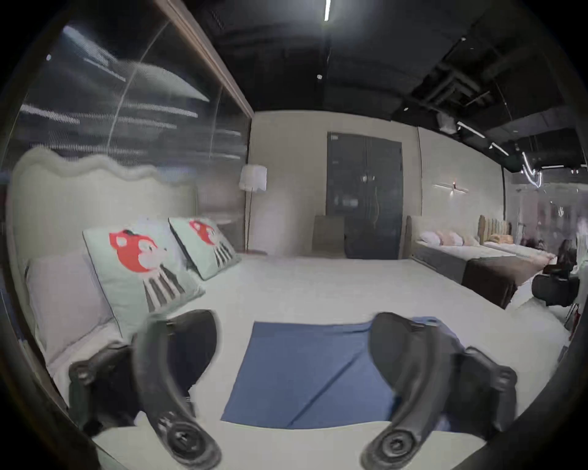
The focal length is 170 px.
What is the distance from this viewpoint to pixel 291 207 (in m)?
2.883

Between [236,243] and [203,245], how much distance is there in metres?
1.700

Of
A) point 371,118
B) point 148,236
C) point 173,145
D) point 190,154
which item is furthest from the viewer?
point 371,118

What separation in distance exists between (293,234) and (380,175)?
1.884m

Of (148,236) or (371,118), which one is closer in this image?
(148,236)

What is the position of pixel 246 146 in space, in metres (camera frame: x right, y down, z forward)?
(-0.846, -1.571, 2.761)

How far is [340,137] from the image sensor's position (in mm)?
2706

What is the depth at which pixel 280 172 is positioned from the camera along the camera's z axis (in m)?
2.832

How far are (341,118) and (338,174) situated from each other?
3.620 feet

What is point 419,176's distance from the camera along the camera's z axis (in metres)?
2.681

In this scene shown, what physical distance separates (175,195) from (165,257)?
31.48 inches

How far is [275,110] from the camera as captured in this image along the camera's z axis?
2700mm

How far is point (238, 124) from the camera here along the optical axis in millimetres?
2304

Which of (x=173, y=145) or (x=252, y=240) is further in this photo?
(x=252, y=240)

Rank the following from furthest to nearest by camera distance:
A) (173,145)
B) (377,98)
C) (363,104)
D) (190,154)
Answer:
1. (363,104)
2. (377,98)
3. (190,154)
4. (173,145)

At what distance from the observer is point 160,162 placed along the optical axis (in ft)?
3.110

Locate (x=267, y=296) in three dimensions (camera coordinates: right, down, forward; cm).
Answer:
(-11.7, 26.6, 71.9)

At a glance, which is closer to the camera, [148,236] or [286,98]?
[148,236]

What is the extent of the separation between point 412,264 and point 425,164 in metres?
2.708

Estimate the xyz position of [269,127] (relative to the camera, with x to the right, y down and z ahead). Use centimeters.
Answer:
(-45.5, -194.4, 275.4)

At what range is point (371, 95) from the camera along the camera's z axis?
6.488 feet

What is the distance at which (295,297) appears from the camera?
0.710m

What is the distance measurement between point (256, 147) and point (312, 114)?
1201 millimetres
